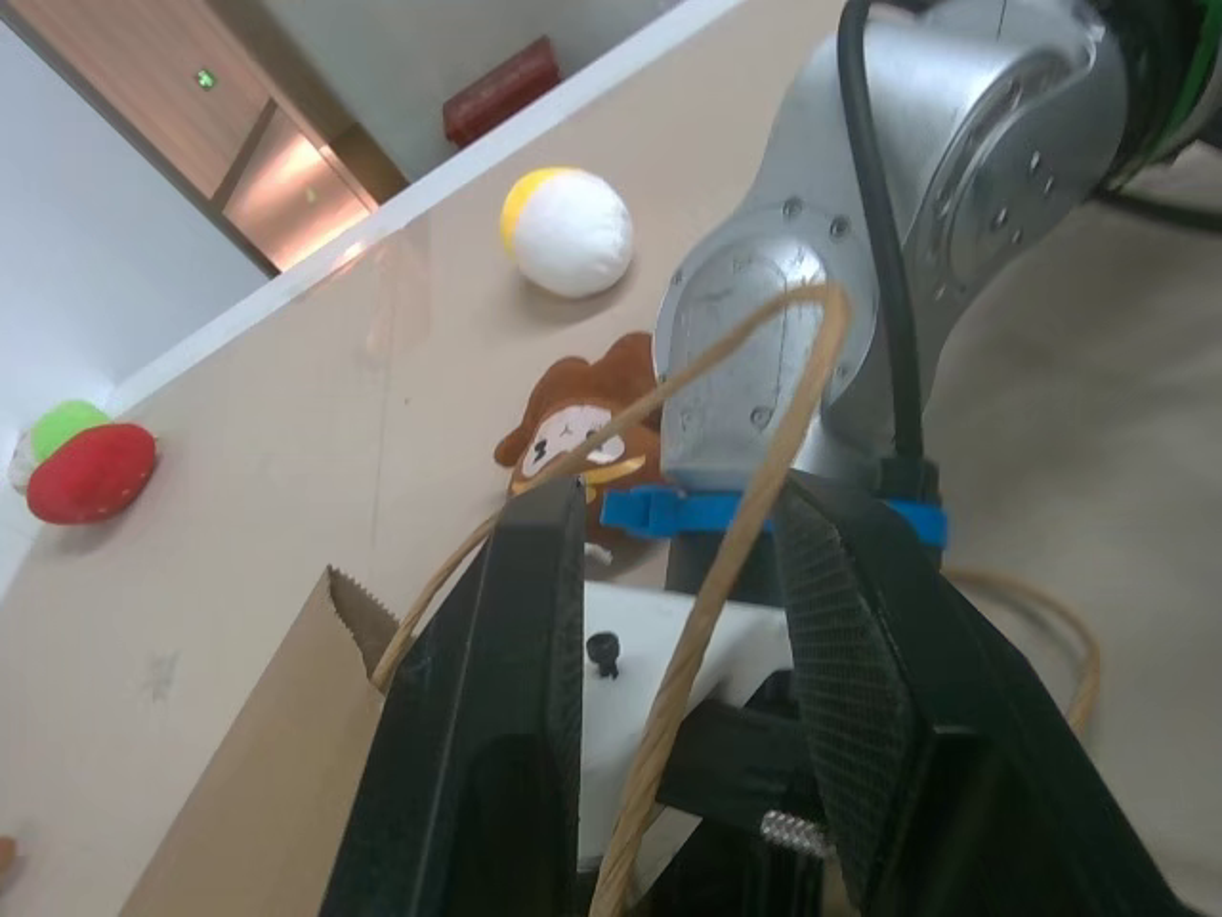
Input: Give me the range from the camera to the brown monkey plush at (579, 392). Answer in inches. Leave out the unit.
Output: 12.7
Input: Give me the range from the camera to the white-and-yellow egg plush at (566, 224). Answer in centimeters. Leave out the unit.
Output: 41.1
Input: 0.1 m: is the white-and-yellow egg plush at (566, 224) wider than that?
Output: No
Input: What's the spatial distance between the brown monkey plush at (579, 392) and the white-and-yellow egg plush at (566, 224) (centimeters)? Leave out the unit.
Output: 13.3
